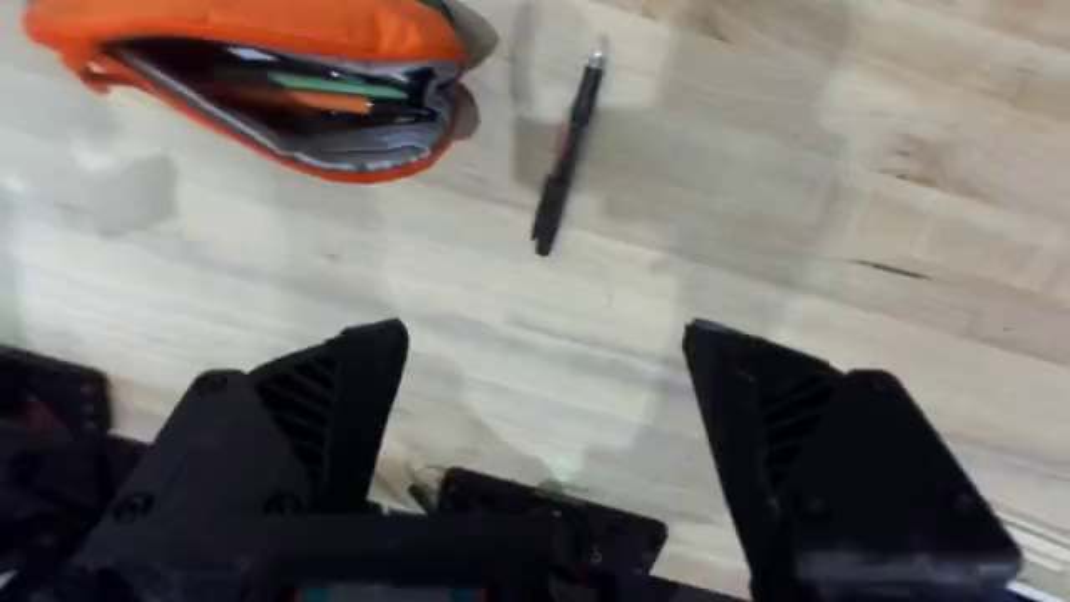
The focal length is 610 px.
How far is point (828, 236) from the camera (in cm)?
40.3
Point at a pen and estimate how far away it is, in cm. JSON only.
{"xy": [567, 153], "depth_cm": 38.6}
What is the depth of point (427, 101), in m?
0.35
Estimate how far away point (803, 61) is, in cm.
35.5
